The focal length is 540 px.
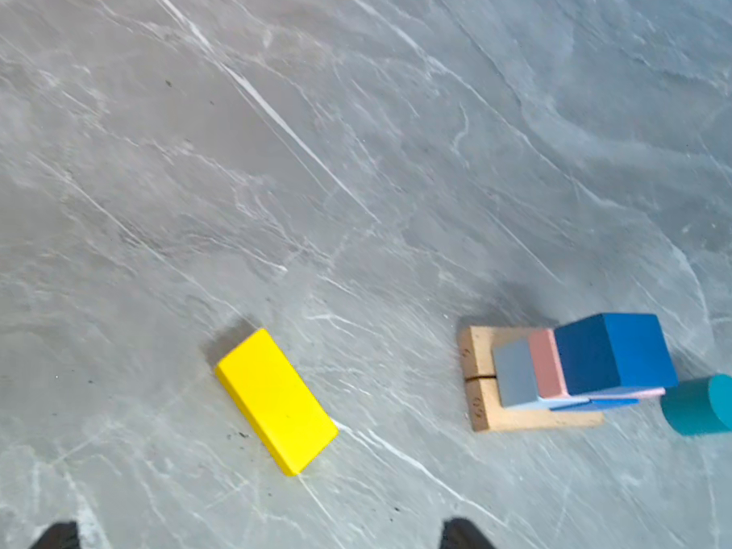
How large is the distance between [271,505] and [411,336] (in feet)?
0.380

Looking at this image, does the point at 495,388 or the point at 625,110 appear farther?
the point at 625,110

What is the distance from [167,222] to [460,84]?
23.8 cm

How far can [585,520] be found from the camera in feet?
1.078

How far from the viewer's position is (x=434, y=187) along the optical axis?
14.30 inches

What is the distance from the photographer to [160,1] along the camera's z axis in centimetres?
32.4

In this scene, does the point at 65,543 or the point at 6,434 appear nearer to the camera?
the point at 65,543

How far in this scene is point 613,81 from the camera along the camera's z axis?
0.474 m

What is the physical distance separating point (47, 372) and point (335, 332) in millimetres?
148

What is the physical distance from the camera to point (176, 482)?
9.59 inches

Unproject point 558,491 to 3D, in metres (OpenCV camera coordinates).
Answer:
(0.099, 0.109, 0.327)

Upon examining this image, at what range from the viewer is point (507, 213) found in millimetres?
380

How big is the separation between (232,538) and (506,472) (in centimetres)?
15.2

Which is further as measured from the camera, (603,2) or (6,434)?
(603,2)

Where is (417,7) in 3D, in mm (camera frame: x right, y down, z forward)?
(36, -190, 415)

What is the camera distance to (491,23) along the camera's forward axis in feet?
1.446

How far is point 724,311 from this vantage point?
16.90 inches
